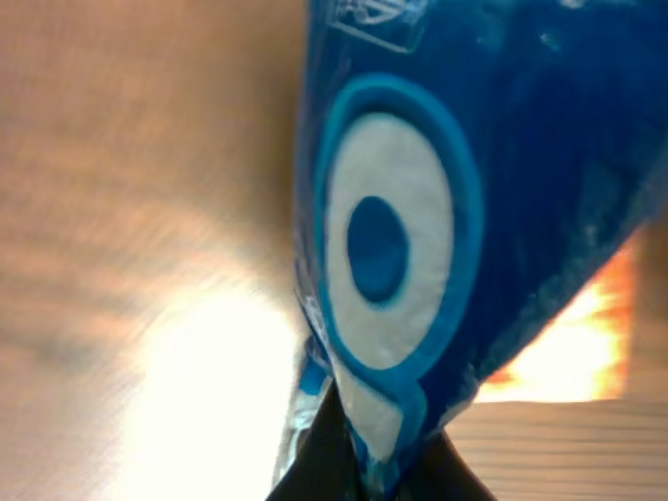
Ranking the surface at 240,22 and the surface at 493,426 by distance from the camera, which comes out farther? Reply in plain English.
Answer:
Comparing the surface at 493,426 and the surface at 240,22, the more distant object is the surface at 493,426.
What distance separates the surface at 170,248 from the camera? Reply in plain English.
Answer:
From where the picture was taken, the surface at 170,248 is about 14.8 cm away.
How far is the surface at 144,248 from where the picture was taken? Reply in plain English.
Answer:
Relative to the camera, the surface at 144,248 sits at a depth of 14.7 cm.
